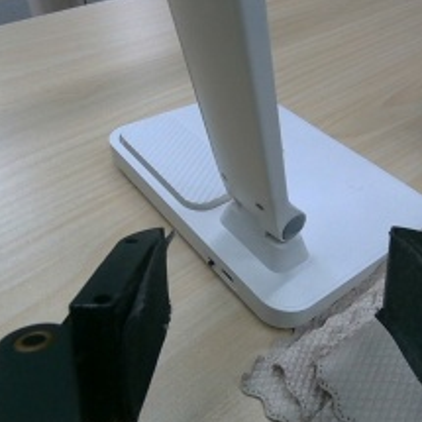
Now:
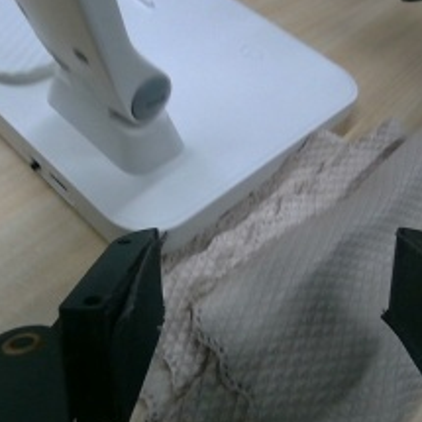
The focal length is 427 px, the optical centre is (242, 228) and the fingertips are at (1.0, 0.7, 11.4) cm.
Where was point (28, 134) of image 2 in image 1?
[209, 243]
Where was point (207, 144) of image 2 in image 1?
[325, 253]
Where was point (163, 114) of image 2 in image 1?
[298, 235]
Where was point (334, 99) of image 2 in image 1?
[417, 220]
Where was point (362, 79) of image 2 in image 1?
out of view
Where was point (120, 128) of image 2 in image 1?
[270, 243]
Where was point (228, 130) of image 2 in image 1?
[339, 243]
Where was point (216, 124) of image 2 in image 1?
[330, 239]
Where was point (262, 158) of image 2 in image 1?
[363, 263]
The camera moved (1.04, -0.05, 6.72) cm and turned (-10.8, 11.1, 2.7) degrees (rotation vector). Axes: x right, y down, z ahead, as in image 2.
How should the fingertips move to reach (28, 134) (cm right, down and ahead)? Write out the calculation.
Match in image 1: (209, 243)
Lens distortion: small
With the camera's turn undone = (209, 243) rotated by (10.8, -11.1, -2.7) degrees = (121, 165)
Disparity in x = 121 - 28 = 93 px
Pixels from centre = 121 - 242 = -121 px
Depth = (focal length * move right - pixels from centre * move ahead) / disparity = (427 * 1.04 - (-121) * 6.72) / 93 = (444.08 - (-813.12)) / 93 = 1257.2 / 93 = 13.5 cm
Right of the camera = (x - centre x) * depth / focal length = (28 - 242) * 13.5 / 427 = -6.8 cm
Down from the camera = (y - centre y) * depth / focal length = (134 - 228) * 13.5 / 427 = -3.0 cm
From the fingertips = (right, down, depth) - fingertips = (-6.8, -3.0, 13.5) - (1.0, 0.7, 11.4) = (-7.8, -3.7, 2.1) cm
Between the fingers? no
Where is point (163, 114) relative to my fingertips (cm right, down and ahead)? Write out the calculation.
Match in image 1: (298, 235)
Lens distortion: small
With the camera's turn undone = (298, 235) rotated by (10.8, -11.1, -2.7) degrees = (213, 153)
Disparity in x = 213 - 163 = 50 px
Pixels from centre = 213 - 242 = -29 px
Depth = (focal length * move right - pixels from centre * move ahead) / disparity = (427 * 1.04 - (-29) * 6.72) / 50 = (444.08 - (-194.88)) / 50 = 638.96 / 50 = 12.8 cm
Right of the camera = (x - centre x) * depth / focal length = (163 - 242) * 12.8 / 427 = -2.4 cm
Down from the camera = (y - centre y) * depth / focal length = (114 - 228) * 12.8 / 427 = -3.4 cm
From the fingertips = (right, down, depth) - fingertips = (-2.4, -3.4, 12.8) - (1.0, 0.7, 11.4) = (-3.4, -4.1, 1.4) cm
Between the fingers? no
